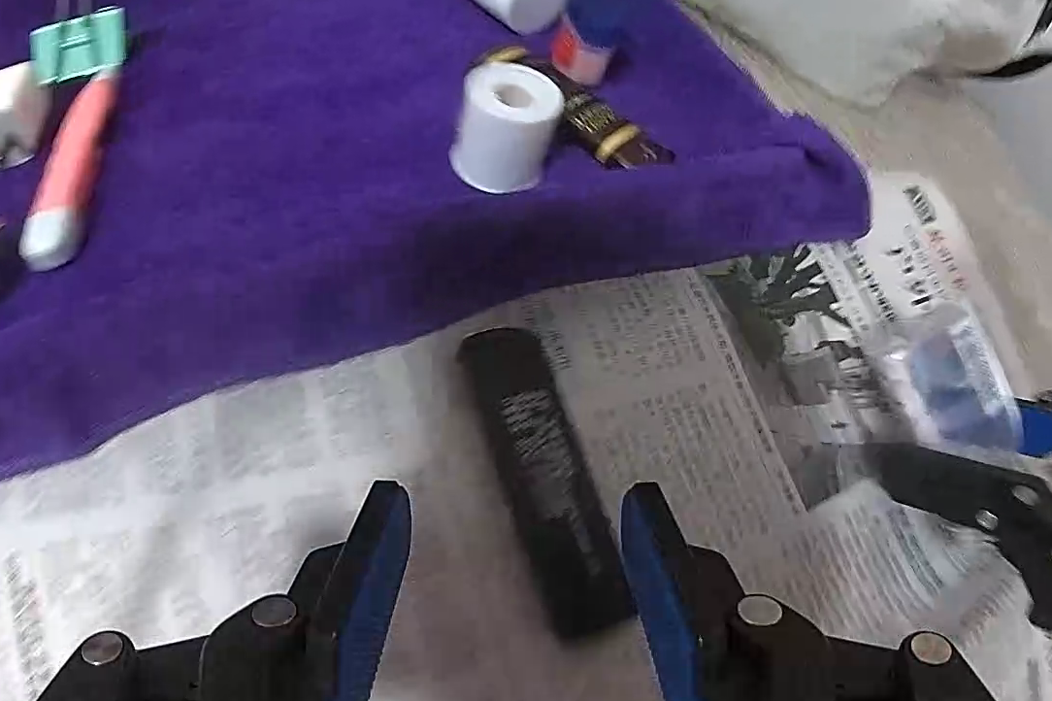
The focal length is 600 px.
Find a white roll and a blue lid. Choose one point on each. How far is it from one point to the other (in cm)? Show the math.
White roll: pixel (511, 108), depth: about 16.8 cm
Blue lid: pixel (598, 16), depth: about 19.2 cm
Difference in the image plane: about 5.8 cm
Depth difference = 19.2 - 16.8 = 2.4 cm
Distance = sqrt(difference in the image plane^2 + depth difference^2) = sqrt(5.8^2 + 2.4^2) = 6.3 cm
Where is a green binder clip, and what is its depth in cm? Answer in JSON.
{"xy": [85, 42], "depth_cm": 16.3}
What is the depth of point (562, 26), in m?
0.20
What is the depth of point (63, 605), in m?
0.10
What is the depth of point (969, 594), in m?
0.14
